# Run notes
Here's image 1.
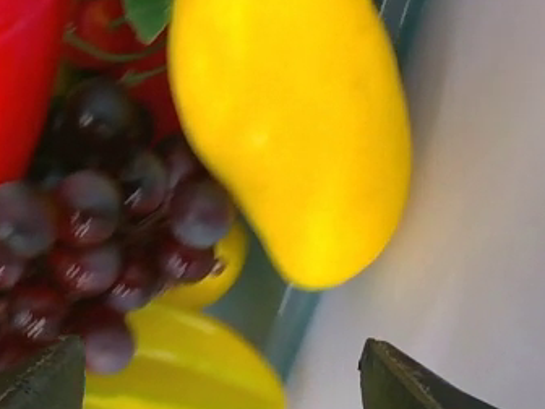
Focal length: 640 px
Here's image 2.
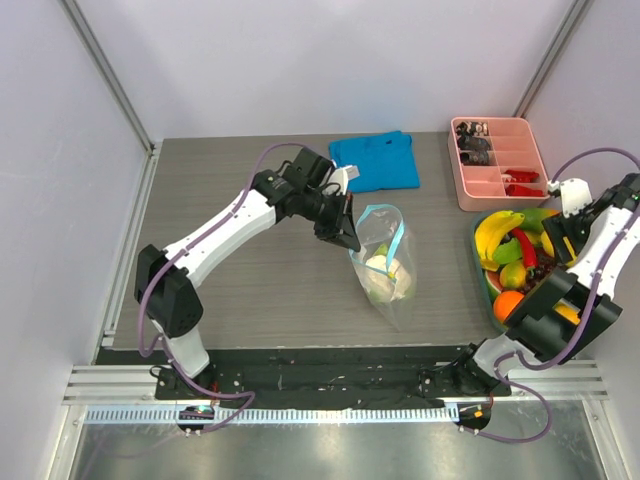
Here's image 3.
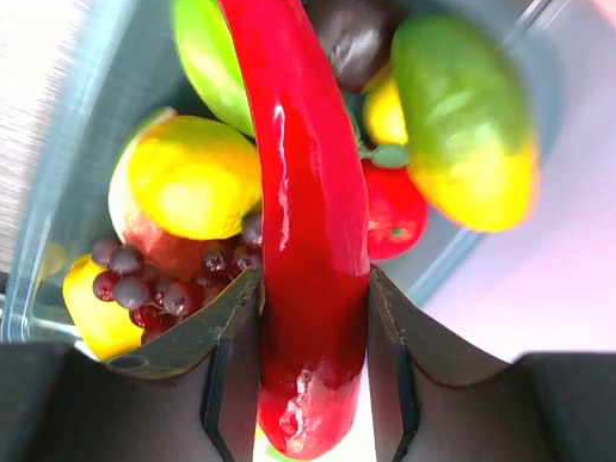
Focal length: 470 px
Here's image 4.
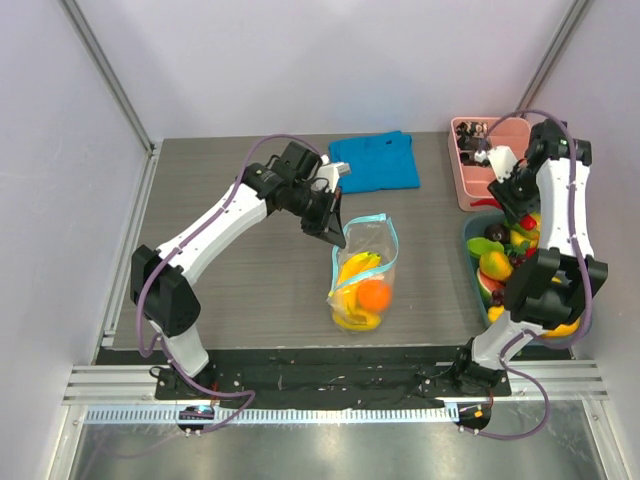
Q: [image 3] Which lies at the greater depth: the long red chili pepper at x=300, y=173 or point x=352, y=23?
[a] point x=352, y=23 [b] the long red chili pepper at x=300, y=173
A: a
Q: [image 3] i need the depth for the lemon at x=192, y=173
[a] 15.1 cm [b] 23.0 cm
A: b
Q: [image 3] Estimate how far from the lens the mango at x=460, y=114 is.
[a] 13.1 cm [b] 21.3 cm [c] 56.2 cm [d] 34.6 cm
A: b
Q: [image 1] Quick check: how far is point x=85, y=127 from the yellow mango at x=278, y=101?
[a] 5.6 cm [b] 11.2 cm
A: a
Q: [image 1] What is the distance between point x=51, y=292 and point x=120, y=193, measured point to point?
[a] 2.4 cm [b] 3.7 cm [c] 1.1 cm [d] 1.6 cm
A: b
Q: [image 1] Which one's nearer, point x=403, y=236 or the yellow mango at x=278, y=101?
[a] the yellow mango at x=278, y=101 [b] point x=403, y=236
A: a
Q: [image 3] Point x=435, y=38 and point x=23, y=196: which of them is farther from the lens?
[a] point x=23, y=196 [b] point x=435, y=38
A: a
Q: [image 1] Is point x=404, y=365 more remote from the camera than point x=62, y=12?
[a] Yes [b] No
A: b
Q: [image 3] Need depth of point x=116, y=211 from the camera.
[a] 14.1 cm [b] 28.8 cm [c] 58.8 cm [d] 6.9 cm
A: b
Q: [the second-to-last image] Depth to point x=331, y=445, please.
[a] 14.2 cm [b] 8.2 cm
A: a
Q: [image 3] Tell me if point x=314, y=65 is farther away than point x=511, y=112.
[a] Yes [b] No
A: b
